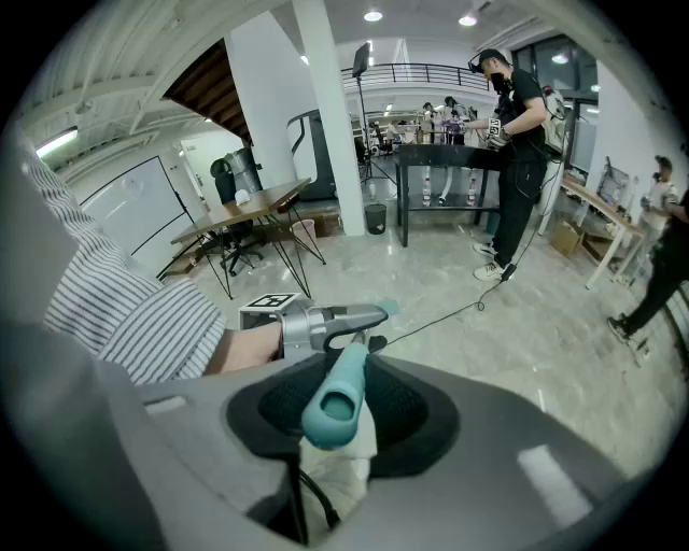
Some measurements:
Q: What is the depth value of point (x=376, y=143)? [meters]
A: approx. 4.8 m
Q: Which lies at a shorter distance from the camera: point (x=294, y=327) or point (x=308, y=193)?
A: point (x=294, y=327)
Q: Report the depth value at point (x=228, y=157). [meters]
A: approx. 2.1 m
Q: distance camera point (x=314, y=271)
[meters]
A: approx. 1.4 m
Q: If I'm looking through this camera, how far away is point (x=263, y=226)? [meters]
A: approx. 1.8 m
Q: Can you estimate how far point (x=314, y=271) is from point (x=263, y=226)? [meters]
A: approx. 1.0 m
